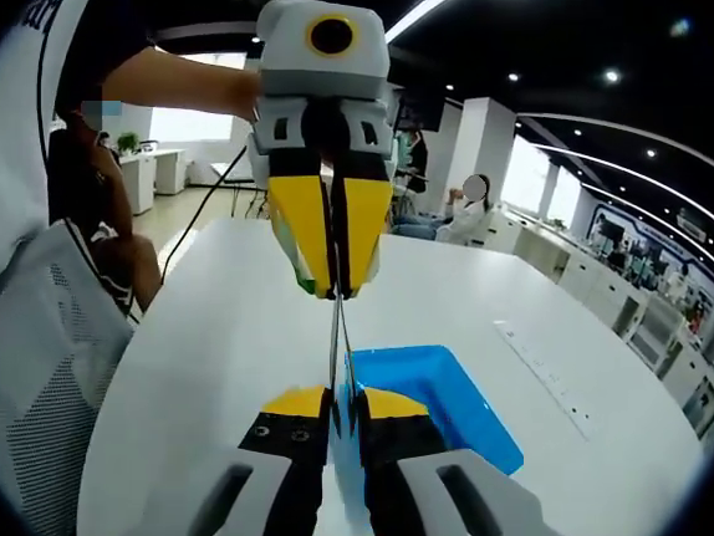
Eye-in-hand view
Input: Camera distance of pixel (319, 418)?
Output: 8.0 centimeters.
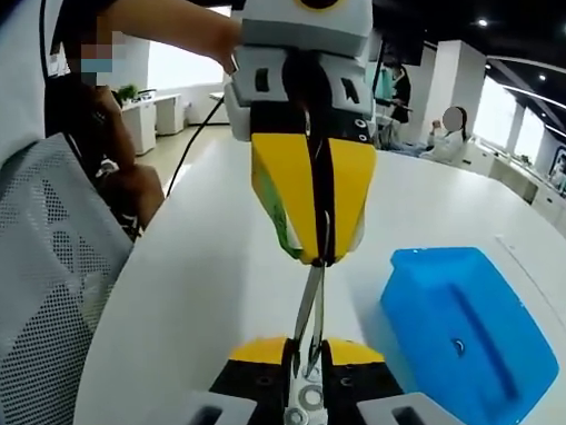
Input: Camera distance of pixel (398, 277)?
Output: 16.2 centimeters.
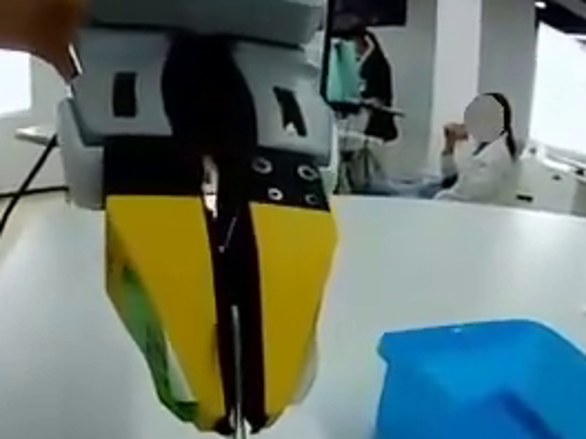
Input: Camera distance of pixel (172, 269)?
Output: 9.4 centimeters.
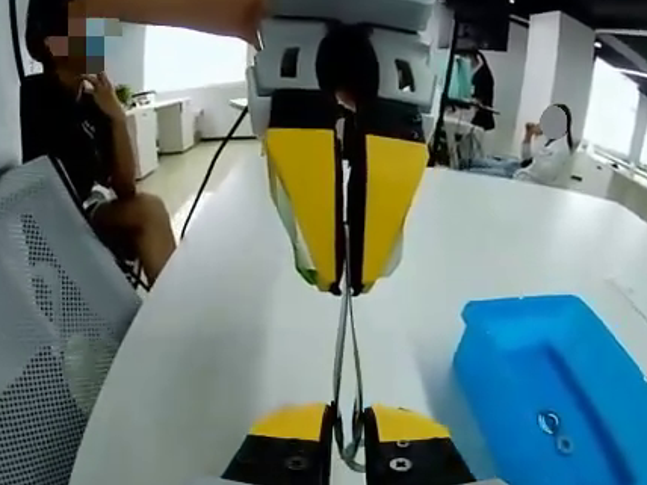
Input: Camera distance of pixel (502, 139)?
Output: 382.5 centimeters.
